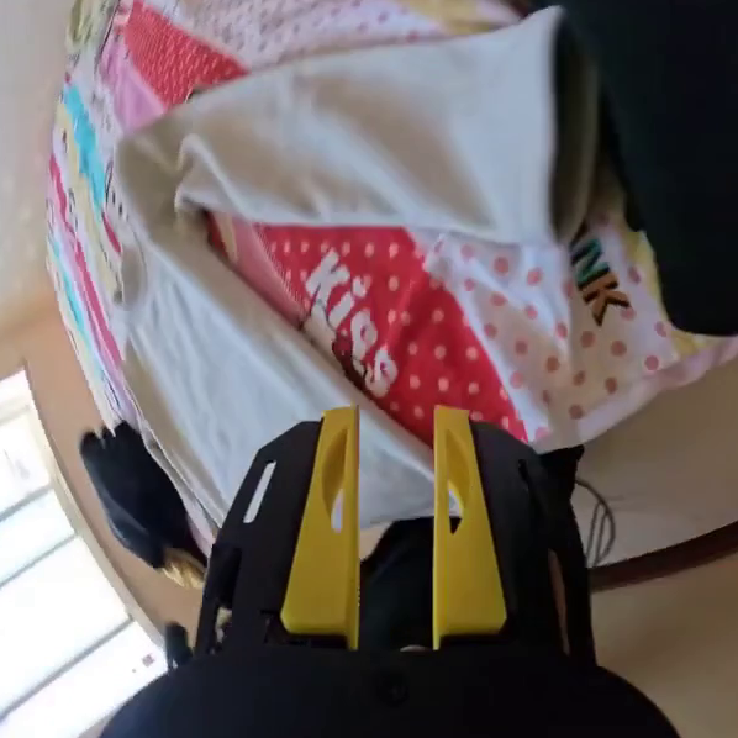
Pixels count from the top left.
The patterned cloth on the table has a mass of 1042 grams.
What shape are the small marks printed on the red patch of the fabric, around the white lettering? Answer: The small marks are round dots.
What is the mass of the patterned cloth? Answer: 1042 grams
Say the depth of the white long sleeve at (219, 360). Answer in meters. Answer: 0.374 m
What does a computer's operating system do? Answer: It manages the computer's hardware and lets other programs run.
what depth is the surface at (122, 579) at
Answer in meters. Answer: 1.189 m
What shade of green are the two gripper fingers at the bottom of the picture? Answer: They're yellow, not green.
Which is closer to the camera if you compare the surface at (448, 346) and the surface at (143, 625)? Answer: The surface at (448, 346)
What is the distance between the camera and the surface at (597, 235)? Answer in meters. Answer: 0.125 m
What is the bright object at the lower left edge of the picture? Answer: A window
